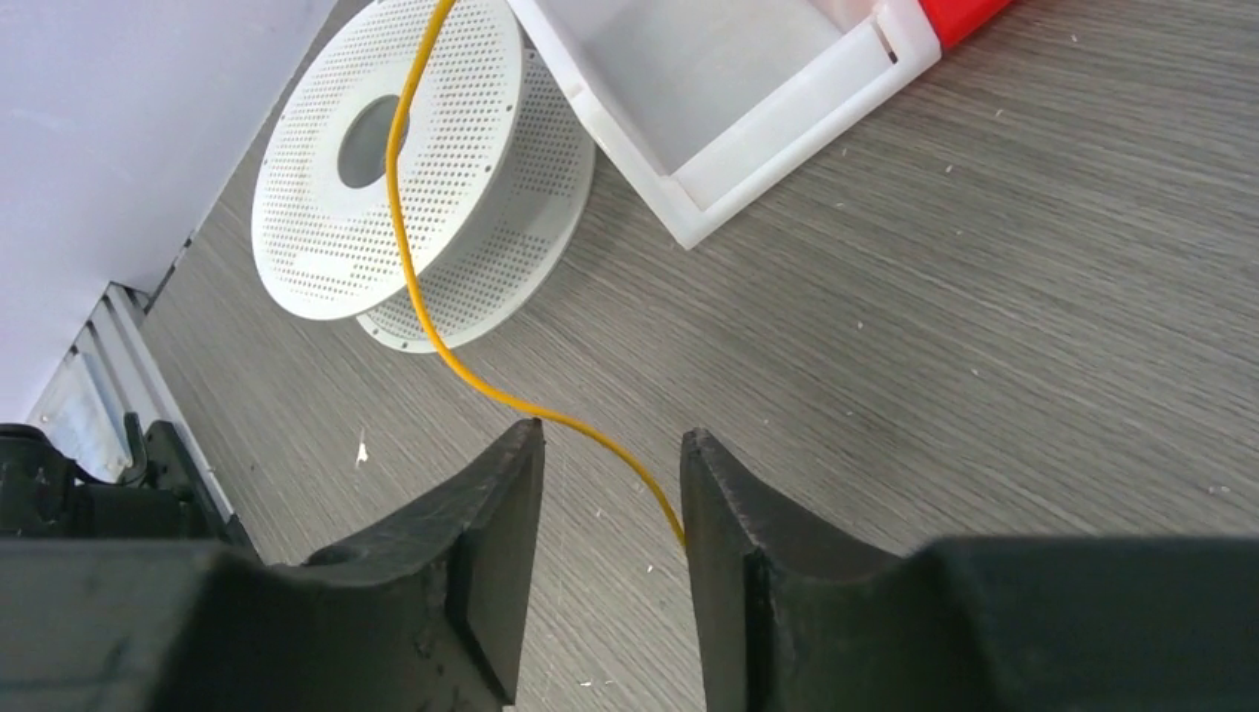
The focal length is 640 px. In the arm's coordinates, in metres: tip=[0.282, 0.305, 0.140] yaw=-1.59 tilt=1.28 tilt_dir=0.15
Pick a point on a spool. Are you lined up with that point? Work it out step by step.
Spool: pixel (496, 159)
Spot straight below the gripper: (766, 507)
Gap right in the image ≈ -0.088 m
Gap up in the image ≈ 0.148 m
Image right, in the arm's axes = (cos(yaw), sin(yaw)) = (cos(-1.59), sin(-1.59)) = (-0.019, -1.000)
Image up, in the arm's axes = (-sin(yaw), cos(yaw)) = (1.000, -0.019)
Move = gap right · image right + gap up · image up = -0.088 · (-0.019, -1.000) + 0.148 · (1.000, -0.019) = (0.150, 0.085) m
Target = tip + move = (0.282, 0.305) + (0.150, 0.085) = (0.432, 0.390) m
Length of the move = √(0.150² + 0.085²) = 0.172 m
Lined up (within 0.02 m)? 0.172 ≥ 0.02, so no
